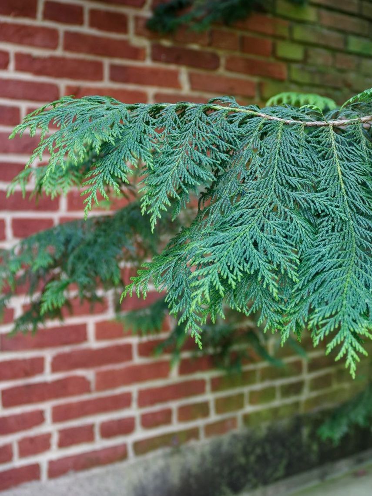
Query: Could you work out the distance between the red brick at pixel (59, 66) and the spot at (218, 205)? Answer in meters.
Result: 0.79 meters
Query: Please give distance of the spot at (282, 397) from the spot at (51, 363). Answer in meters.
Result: 0.66 meters
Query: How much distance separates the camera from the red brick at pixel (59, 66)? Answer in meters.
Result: 1.55 meters
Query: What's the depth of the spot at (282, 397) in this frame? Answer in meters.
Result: 1.90 meters
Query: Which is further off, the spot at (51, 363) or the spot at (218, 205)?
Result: the spot at (51, 363)
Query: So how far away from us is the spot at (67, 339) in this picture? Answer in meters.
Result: 1.59 meters
